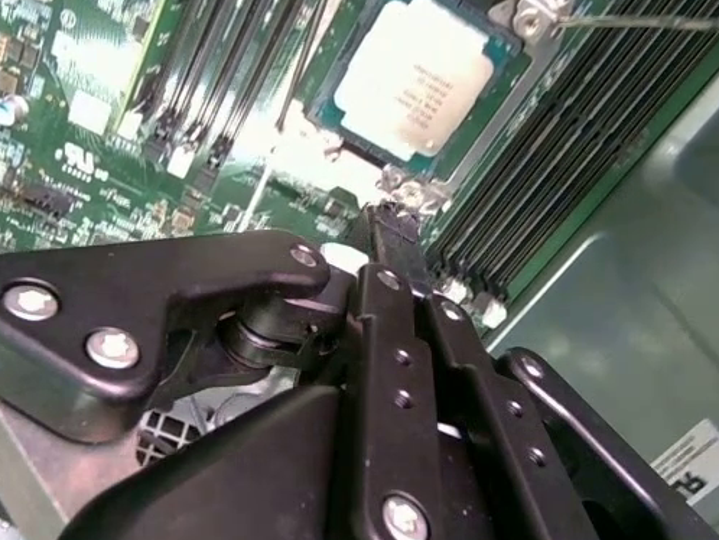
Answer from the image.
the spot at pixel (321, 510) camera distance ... 6.7cm.
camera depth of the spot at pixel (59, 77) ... 19.7cm.
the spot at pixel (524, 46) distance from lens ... 19.4cm.
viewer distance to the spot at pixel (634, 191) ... 21.7cm.
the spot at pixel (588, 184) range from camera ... 22.0cm.
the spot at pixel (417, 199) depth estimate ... 21.8cm.
